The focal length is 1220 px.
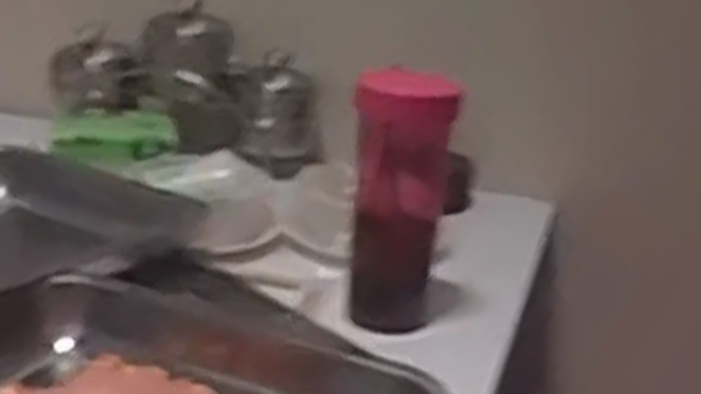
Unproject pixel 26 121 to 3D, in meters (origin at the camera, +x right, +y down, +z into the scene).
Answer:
(-0.339, -0.079, 1.290)

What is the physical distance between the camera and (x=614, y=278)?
4.277 ft

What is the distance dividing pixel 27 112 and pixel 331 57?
1.099 ft

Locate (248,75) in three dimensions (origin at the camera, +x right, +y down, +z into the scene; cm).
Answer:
(-9.7, -11.6, 116.4)

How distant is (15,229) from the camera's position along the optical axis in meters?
1.013

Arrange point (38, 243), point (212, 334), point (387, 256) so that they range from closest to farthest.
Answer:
1. point (212, 334)
2. point (387, 256)
3. point (38, 243)

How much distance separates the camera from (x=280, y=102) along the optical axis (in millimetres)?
1172

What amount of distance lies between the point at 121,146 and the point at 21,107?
26.6 centimetres

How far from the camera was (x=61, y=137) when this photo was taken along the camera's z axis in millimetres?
1100

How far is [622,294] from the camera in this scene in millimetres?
1302

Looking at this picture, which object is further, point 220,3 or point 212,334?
point 220,3

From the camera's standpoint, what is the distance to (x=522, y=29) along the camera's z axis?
1119 mm

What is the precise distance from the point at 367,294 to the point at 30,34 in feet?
1.938

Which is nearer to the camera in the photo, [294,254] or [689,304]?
[294,254]

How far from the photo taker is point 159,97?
1.222m

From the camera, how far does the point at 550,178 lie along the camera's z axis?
1.268 metres

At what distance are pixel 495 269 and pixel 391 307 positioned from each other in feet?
0.410

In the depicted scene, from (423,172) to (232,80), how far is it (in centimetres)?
35.1

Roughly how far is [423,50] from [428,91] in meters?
0.435

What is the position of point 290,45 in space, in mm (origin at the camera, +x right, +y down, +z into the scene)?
(-70, -176, 1411)

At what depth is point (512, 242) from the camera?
1.049m

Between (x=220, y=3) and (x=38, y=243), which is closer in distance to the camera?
(x=38, y=243)

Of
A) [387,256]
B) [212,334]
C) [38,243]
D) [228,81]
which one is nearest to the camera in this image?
[212,334]
